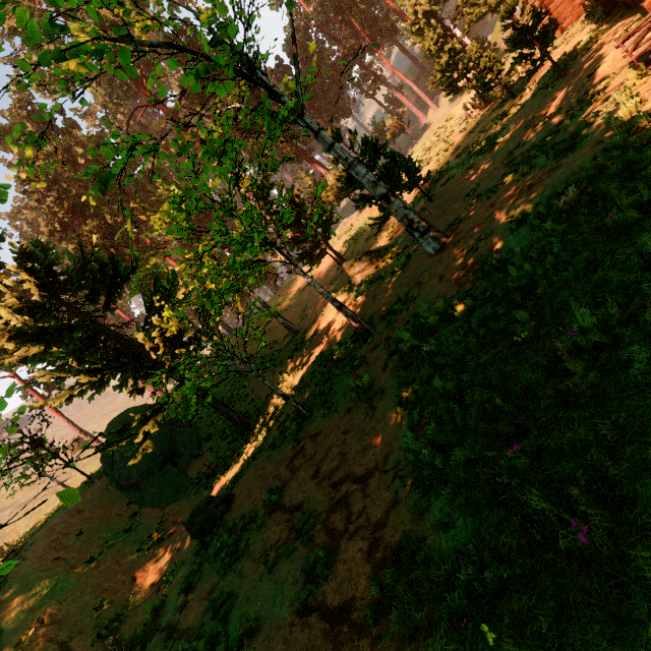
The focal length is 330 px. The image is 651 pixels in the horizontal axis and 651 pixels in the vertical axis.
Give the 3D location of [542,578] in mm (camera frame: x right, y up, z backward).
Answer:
(1689, -1966, -2531)

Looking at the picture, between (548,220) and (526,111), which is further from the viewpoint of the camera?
(526,111)

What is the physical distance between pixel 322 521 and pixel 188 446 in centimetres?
1297

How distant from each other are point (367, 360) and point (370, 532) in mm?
5042

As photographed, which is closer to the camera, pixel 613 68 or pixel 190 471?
pixel 613 68

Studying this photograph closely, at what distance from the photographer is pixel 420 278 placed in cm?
1029

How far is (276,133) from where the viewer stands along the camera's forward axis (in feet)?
25.6

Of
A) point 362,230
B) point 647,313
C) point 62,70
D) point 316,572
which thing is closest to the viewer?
point 647,313

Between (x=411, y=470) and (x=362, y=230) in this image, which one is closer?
(x=411, y=470)

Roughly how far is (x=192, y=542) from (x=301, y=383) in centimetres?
604

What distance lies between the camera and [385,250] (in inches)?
714

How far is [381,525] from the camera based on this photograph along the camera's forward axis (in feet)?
16.0

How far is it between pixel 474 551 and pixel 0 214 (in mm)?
70502

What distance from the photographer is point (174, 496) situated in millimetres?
14734

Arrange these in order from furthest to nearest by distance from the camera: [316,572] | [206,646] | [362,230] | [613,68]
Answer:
[362,230] → [613,68] → [206,646] → [316,572]

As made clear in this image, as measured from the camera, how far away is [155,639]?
6.60 meters

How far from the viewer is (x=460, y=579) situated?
124 inches

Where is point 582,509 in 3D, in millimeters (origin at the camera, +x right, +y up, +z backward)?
(1959, -1400, -2482)

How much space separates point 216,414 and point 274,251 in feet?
38.6

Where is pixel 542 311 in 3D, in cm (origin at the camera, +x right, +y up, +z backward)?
(331, 21, -496)

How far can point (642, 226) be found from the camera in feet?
14.3

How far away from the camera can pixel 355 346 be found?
35.3 ft

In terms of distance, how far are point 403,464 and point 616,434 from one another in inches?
125
